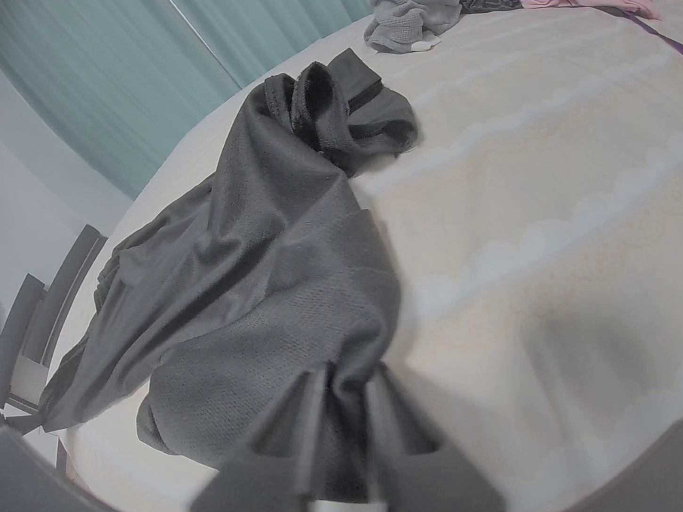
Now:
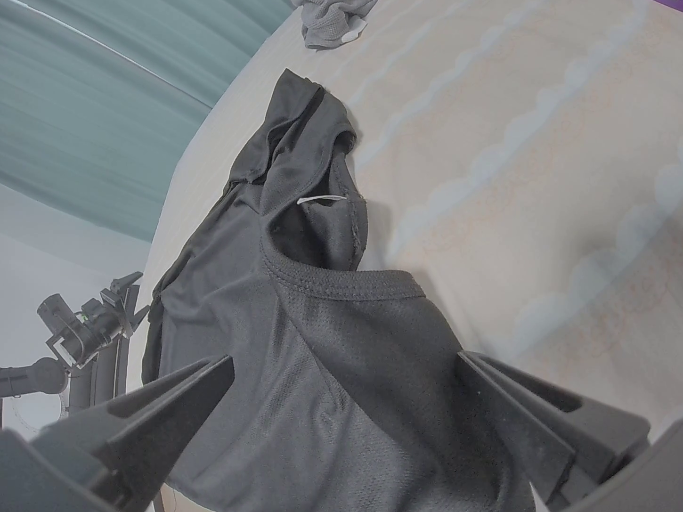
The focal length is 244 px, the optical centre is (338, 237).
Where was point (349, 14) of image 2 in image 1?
[424, 27]
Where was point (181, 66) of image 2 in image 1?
[226, 38]
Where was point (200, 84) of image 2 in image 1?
[237, 61]
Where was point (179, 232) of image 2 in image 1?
[164, 196]
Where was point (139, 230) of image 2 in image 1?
[127, 185]
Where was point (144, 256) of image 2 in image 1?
[122, 212]
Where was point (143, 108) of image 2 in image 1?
[175, 65]
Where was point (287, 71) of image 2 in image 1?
[349, 51]
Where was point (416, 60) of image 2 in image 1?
[503, 81]
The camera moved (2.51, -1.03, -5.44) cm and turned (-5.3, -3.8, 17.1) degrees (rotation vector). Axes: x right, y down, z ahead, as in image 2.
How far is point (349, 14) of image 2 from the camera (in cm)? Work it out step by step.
Same point in image 1: (424, 27)
Lens distortion: too large to triangulate
Depth ≈ 27.1 cm
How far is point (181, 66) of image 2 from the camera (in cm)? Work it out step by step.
Same point in image 1: (226, 38)
Lens distortion: too large to triangulate
Depth ≈ 110.1 cm
